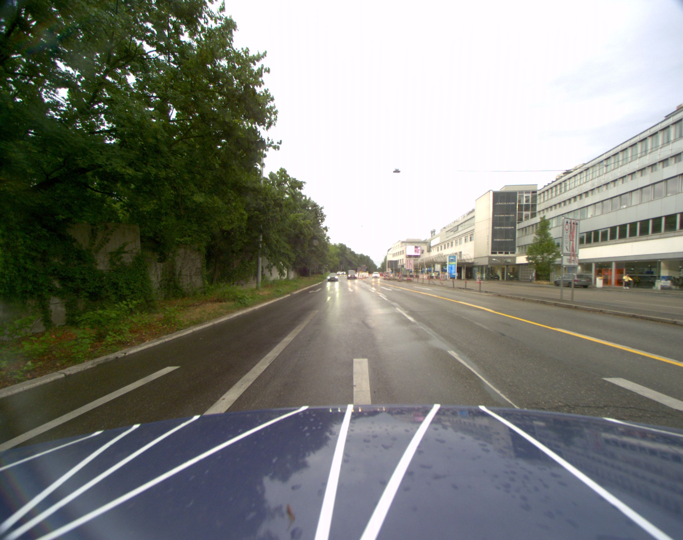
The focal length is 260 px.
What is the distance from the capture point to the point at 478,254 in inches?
2298

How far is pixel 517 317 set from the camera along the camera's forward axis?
28.1 ft

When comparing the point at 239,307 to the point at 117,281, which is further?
the point at 239,307

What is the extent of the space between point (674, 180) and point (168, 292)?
141 ft

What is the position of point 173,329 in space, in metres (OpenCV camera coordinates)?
(-5.03, 1.80, 7.87)

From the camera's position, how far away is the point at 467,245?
220ft

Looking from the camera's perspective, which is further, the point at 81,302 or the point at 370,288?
the point at 370,288

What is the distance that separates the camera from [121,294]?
334 inches

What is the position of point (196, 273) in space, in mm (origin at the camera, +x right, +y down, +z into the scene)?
(-7560, 225, 13739)

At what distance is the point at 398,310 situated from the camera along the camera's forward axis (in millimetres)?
10453

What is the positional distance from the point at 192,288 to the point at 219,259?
16.3ft

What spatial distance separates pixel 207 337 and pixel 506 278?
194ft

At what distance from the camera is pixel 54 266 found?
7.63 m

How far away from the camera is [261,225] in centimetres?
1844

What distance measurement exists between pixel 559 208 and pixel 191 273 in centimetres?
5008

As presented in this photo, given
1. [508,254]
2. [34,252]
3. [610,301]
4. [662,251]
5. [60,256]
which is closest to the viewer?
[34,252]

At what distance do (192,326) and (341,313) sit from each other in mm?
5202

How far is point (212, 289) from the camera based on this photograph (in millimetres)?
14276

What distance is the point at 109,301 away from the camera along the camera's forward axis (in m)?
8.21

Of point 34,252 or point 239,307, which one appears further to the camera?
point 239,307

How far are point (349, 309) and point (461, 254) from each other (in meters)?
58.3

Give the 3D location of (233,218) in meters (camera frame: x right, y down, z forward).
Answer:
(-3.99, -1.91, 9.75)

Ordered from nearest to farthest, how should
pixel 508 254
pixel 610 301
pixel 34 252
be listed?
pixel 34 252 < pixel 610 301 < pixel 508 254
